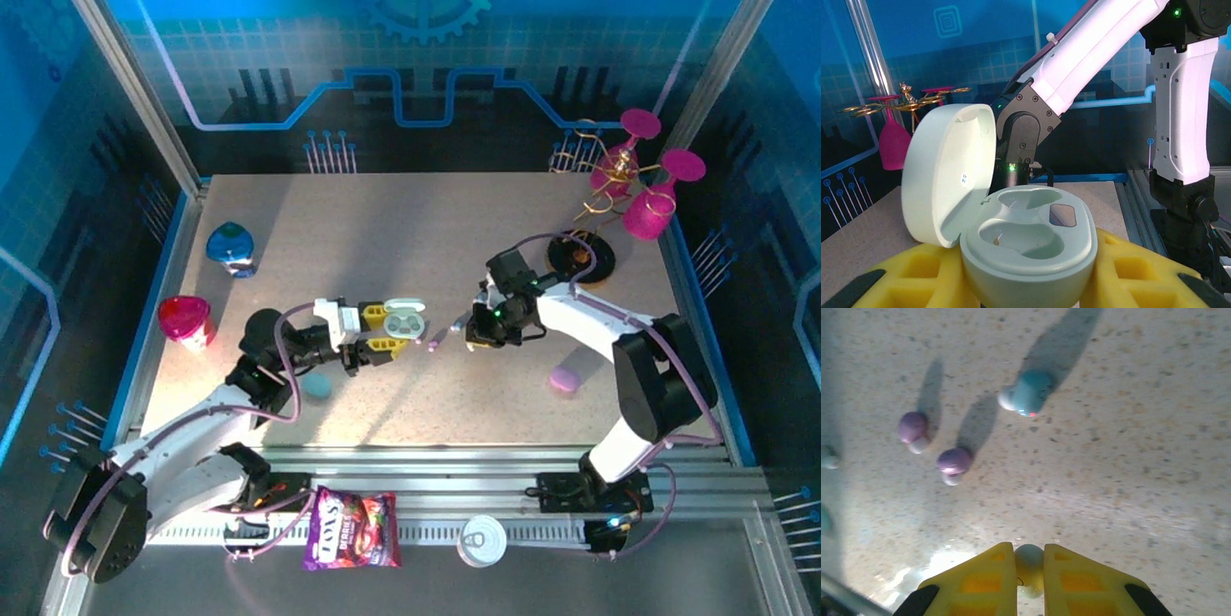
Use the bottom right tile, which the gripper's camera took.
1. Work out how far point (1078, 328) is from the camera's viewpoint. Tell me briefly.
It's 0.106 m away.
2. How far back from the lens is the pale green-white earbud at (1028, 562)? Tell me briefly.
0.087 m or so.
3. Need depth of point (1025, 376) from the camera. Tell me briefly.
That's 0.111 m.
